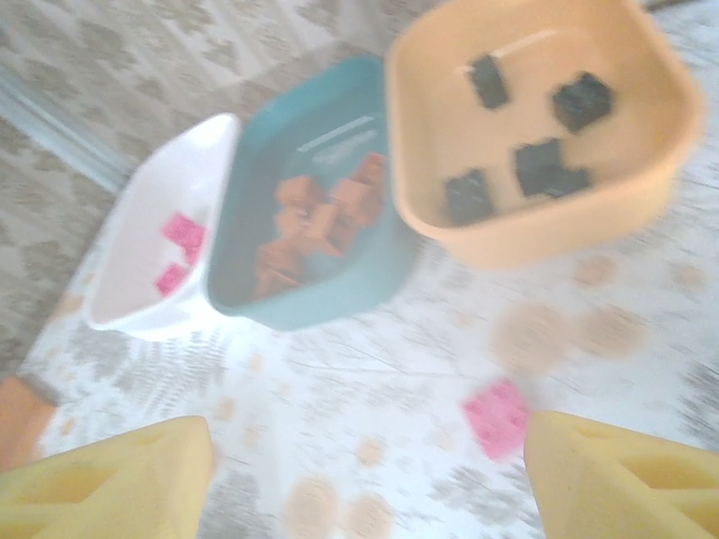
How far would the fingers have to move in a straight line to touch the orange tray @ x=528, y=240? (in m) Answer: 0.190 meters
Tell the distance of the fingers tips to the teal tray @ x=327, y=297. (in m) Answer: 0.198 meters
